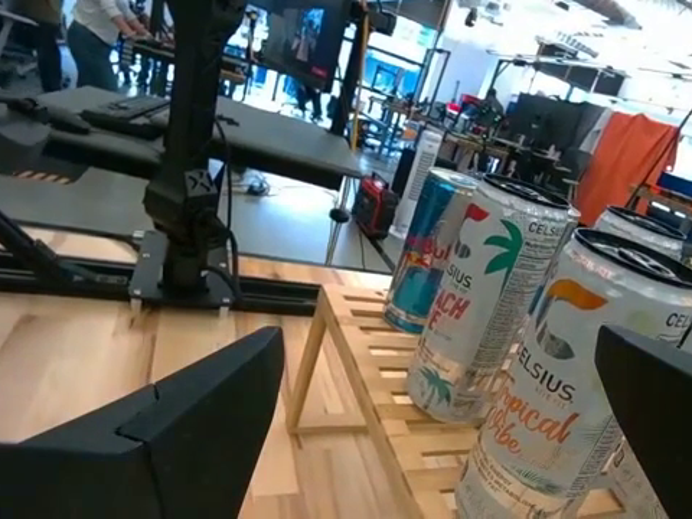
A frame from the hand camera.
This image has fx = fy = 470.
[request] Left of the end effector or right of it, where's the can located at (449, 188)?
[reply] right
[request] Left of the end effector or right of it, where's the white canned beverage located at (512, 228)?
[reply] right
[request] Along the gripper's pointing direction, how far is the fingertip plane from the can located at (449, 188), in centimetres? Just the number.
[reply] 26.2
